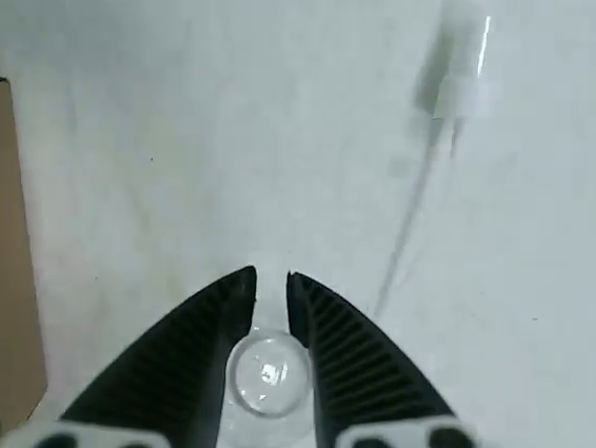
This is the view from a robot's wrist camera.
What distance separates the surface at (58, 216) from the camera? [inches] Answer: I'd say 8.6 inches.
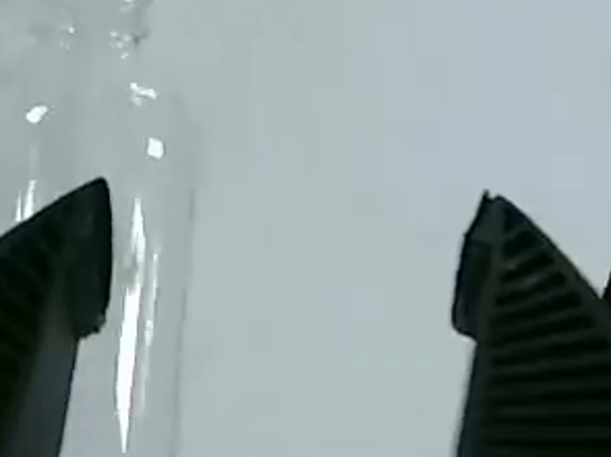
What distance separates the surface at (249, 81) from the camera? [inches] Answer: I'd say 8.9 inches.
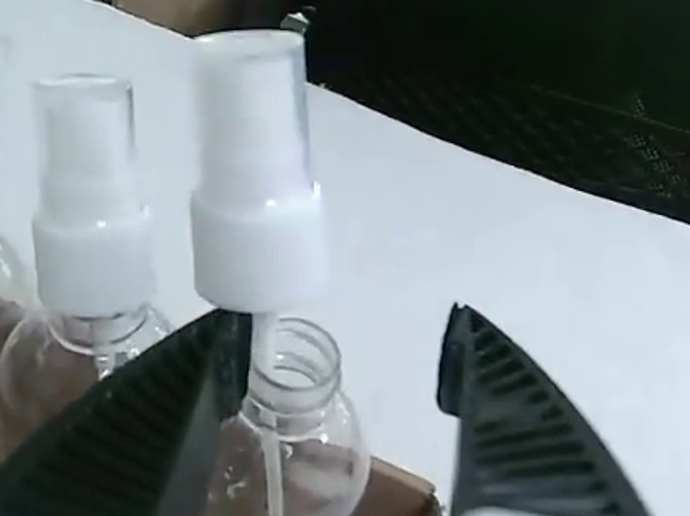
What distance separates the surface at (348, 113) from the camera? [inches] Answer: I'd say 19.2 inches.
